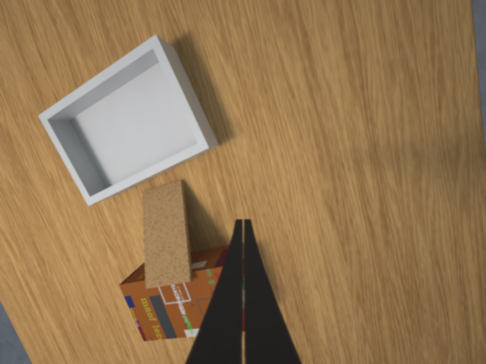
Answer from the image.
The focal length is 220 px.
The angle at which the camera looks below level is 73°.
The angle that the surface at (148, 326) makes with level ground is 0°.
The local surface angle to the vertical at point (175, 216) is 62°.
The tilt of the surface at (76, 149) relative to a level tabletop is 90°.
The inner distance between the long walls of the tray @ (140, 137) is 3.4 inches.
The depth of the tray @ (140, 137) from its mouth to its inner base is 0.9 inches.
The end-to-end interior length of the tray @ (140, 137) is 5.2 inches.
